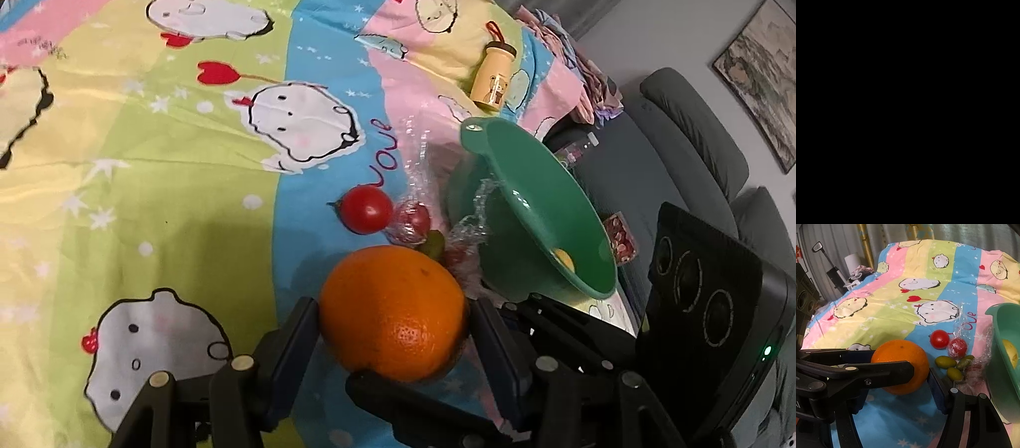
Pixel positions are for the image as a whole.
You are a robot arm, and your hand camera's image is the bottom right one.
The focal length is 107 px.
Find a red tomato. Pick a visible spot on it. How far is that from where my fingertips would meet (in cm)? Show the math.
Where the fingertips would meet: pixel (900, 371), depth ~ 12.9 cm
Red tomato: pixel (940, 339), depth ~ 15.7 cm
Forward = object depth - fingertip depth = 15.7 - 12.9 = 2.8 cm
Right of the fingertips ~ 6.1 cm
Down from the fingertips ~ -4.1 cm
Distance = sqrt(forward**2 + right**2 + down**2) = sqrt(2.8**2 + 6.1**2 + (-4.1)**2) = 7.9 cm
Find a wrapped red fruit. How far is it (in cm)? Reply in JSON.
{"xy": [958, 347], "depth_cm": 13.5}
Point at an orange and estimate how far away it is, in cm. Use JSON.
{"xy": [900, 355], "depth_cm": 9.9}
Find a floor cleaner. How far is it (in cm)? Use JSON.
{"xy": [835, 272], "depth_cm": 92.1}
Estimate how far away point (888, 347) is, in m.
0.109
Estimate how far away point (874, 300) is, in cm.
33.3
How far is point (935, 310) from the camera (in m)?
0.237
